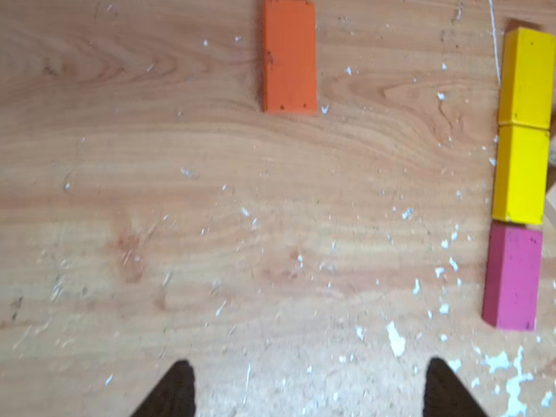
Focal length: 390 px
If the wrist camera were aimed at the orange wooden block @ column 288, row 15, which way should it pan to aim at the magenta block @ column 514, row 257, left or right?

right

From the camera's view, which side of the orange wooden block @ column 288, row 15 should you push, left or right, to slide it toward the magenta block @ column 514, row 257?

left

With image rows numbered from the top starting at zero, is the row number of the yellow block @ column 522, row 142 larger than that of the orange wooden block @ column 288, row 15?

yes

